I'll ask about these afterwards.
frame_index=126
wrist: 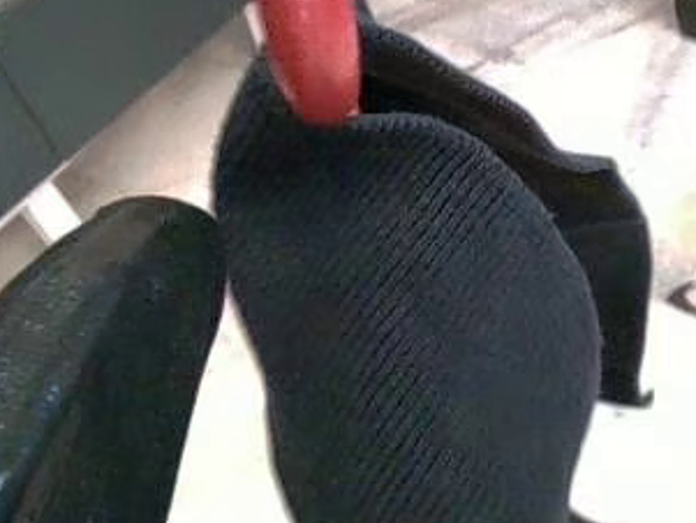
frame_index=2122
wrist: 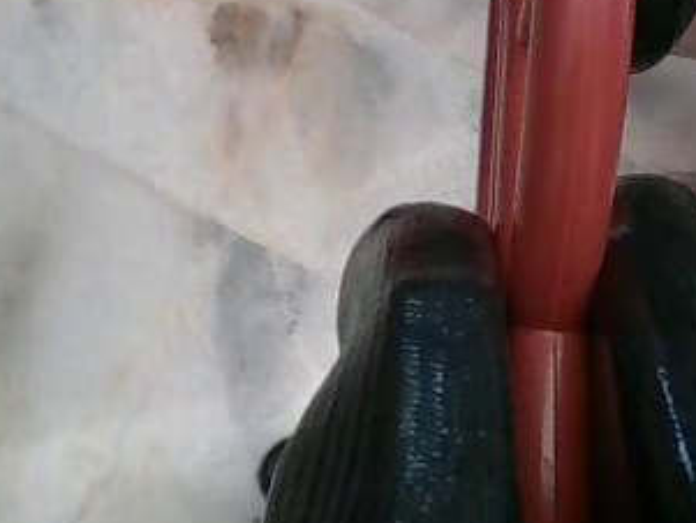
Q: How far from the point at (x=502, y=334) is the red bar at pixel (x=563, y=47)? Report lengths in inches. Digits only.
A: 0.9
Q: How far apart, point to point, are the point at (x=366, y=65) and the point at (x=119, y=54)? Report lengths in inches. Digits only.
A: 10.1
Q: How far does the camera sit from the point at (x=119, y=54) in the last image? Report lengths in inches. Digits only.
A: 36.7
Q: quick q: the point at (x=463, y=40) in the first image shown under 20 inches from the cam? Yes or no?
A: No.
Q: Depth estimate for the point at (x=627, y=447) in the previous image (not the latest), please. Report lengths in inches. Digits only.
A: 34.0
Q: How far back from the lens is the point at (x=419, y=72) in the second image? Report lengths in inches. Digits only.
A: 40.7
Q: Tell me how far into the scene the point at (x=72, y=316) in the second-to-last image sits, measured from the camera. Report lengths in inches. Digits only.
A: 2.9
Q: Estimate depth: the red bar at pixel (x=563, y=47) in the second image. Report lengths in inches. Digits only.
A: 2.9
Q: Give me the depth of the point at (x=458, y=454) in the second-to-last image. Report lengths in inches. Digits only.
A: 4.4
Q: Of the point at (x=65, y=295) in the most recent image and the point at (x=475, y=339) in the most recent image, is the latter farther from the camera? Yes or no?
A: No.
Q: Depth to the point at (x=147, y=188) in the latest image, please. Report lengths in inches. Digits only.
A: 34.9
